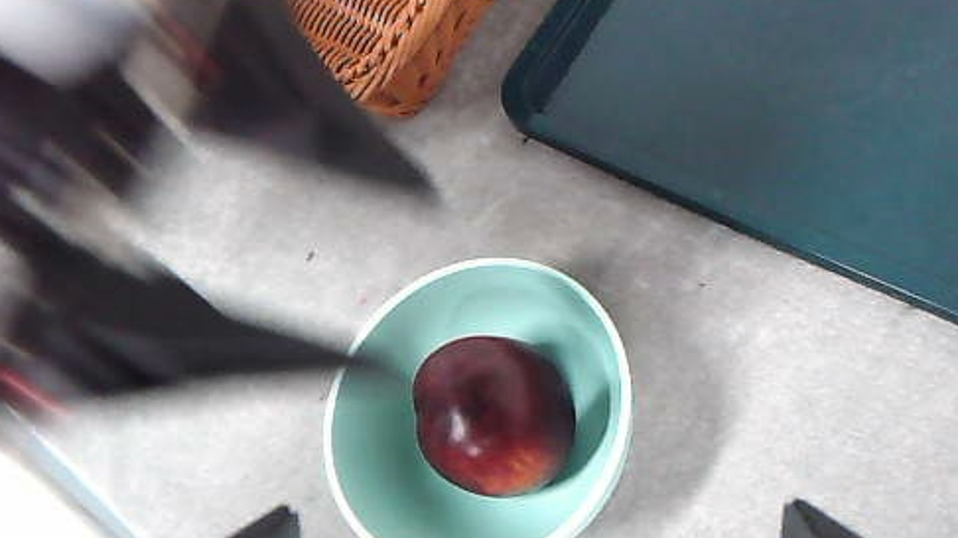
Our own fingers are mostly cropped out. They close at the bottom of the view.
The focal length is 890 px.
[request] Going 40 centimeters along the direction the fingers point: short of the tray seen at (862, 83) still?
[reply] No
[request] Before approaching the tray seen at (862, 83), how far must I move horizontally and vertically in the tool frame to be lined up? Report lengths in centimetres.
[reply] Right by 13.7 centimeters, then up by 2.8 centimeters
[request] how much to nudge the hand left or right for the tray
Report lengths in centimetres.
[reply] Right by 13.7 centimeters
